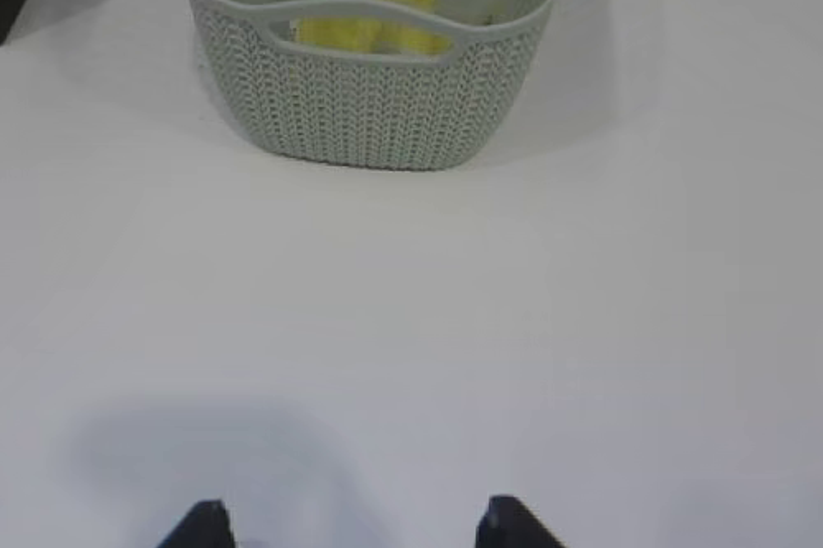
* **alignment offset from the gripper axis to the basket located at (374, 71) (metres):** 0.014 to the right and 0.042 up
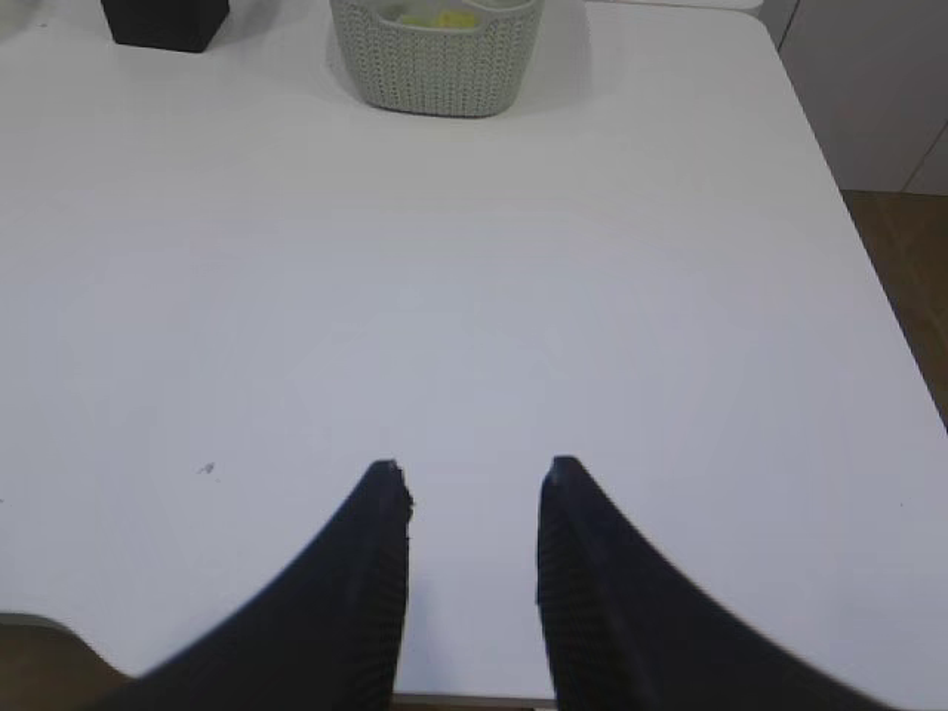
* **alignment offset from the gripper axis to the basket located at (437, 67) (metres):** 0.014 to the left and 0.027 up
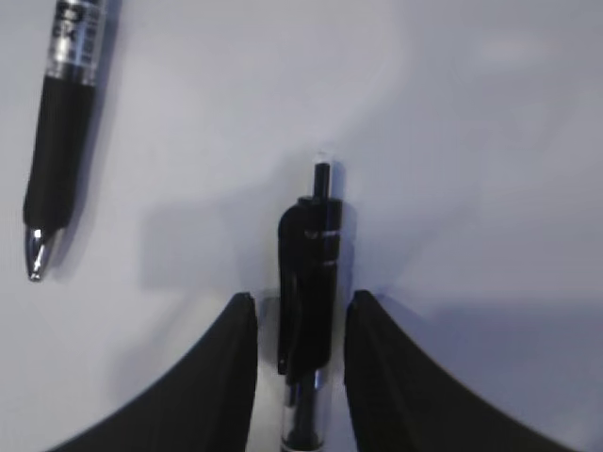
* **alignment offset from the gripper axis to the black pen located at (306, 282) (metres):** 0.002 to the right and 0.008 up
